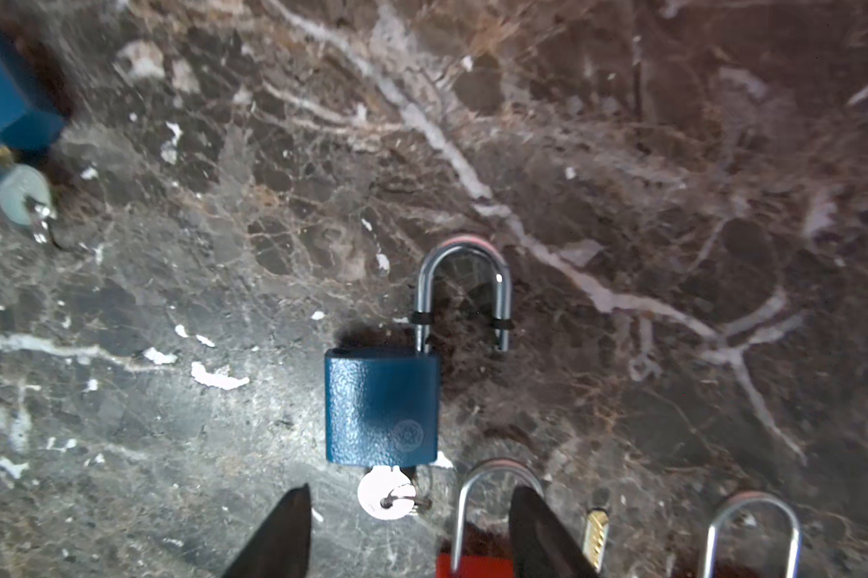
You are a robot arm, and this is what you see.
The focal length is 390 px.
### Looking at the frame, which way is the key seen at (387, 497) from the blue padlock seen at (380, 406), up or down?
Down

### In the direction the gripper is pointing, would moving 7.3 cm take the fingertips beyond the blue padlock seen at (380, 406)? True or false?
True

